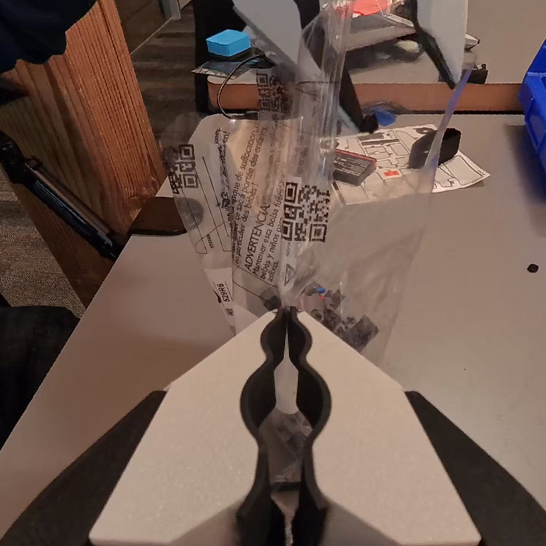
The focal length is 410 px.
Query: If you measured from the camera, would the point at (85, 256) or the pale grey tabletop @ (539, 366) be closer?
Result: the pale grey tabletop @ (539, 366)
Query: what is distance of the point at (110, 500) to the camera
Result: approx. 64 mm
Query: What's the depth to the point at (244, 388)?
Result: approx. 92 mm
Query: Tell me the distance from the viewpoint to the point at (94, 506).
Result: approx. 63 mm
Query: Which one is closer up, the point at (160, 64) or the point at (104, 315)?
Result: the point at (104, 315)
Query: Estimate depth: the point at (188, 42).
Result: approx. 3657 mm
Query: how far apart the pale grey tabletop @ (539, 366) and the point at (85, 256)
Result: approx. 692 mm
